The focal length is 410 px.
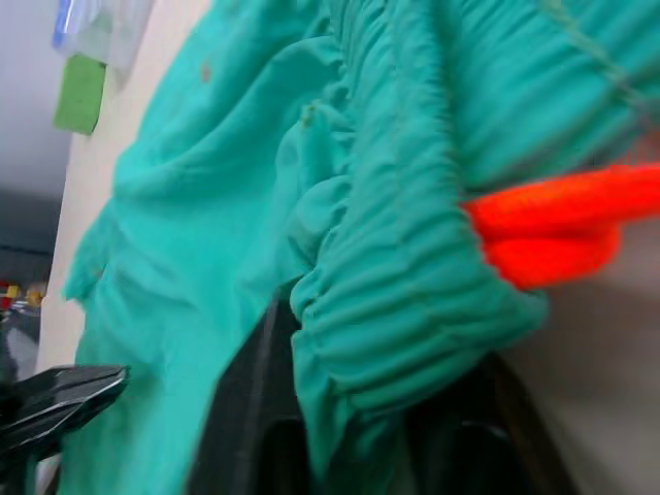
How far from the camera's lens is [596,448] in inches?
2.43

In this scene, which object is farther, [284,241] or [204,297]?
[204,297]

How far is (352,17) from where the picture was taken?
0.267ft

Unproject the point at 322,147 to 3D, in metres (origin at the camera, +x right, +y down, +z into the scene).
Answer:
(-0.002, -0.021, 0.089)

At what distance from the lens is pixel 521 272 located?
2.12 inches

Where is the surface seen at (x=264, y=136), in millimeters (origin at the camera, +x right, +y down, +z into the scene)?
(-19, -32, 120)

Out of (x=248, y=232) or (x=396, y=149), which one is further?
(x=248, y=232)

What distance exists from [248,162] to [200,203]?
2.9 centimetres

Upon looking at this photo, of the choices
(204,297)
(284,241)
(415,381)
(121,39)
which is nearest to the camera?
(415,381)

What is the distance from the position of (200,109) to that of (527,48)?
0.10m

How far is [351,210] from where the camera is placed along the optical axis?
0.07 metres

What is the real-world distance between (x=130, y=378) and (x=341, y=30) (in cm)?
16.5

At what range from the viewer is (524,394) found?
6.0 cm

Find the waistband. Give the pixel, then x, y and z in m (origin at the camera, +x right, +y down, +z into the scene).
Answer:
(401, 310), at (0.010, 0.009, 0.055)

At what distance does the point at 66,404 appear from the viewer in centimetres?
17.9

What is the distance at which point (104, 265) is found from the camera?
23.1 cm

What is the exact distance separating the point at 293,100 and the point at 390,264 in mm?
71

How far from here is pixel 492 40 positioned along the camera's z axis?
0.197ft

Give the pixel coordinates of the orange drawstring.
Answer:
(547, 222)
